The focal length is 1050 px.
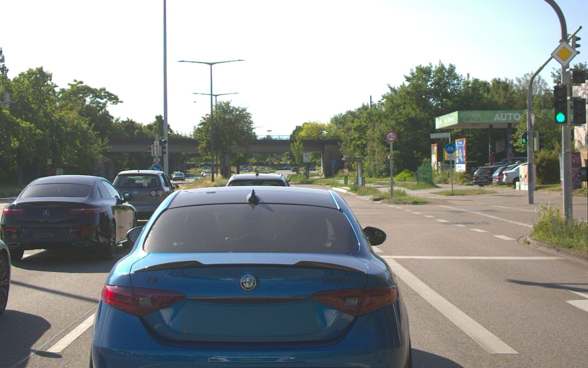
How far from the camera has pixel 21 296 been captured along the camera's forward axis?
1283cm

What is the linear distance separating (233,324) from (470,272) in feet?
37.9

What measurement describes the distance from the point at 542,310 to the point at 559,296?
4.77ft

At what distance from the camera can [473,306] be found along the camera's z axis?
39.8ft

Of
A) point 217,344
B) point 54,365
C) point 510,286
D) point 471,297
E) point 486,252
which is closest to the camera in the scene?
point 217,344

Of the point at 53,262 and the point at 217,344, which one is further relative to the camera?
the point at 53,262

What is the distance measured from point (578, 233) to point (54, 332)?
1304cm

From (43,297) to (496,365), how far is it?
628cm

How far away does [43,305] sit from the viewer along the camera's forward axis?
11.8 meters

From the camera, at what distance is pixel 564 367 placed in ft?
27.4

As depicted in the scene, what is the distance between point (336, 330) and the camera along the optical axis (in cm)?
537

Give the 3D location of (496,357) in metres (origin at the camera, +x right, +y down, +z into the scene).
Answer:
(1.70, 1.46, 8.74)

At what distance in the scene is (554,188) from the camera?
2210 inches

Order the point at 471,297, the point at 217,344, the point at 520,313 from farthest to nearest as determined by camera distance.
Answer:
the point at 471,297 > the point at 520,313 > the point at 217,344

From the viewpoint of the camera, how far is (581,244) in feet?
65.6

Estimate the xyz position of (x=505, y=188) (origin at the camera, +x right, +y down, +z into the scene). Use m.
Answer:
(11.97, 0.46, 58.78)

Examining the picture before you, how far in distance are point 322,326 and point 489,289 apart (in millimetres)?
9054

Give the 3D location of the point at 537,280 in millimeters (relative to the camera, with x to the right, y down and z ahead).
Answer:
(3562, 1442, 15240)

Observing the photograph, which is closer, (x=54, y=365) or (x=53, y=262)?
(x=54, y=365)

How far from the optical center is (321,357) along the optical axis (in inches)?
209

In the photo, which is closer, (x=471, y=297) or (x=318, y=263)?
(x=318, y=263)

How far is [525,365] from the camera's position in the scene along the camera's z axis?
845cm

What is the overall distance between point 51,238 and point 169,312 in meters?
11.8
